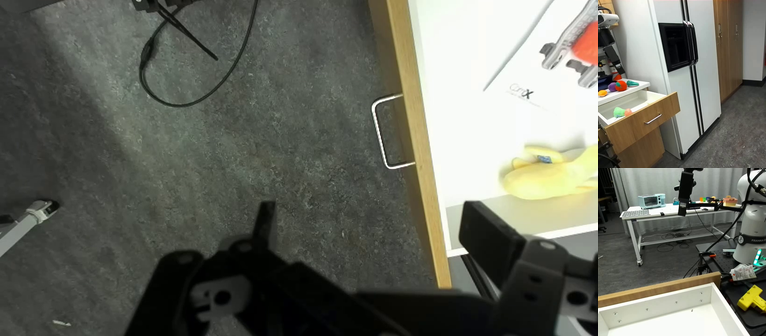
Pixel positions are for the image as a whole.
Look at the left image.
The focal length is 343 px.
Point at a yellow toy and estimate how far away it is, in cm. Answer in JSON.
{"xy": [544, 182], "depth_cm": 45.1}
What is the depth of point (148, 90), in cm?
131.3
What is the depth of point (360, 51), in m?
1.170
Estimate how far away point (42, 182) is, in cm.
160.5
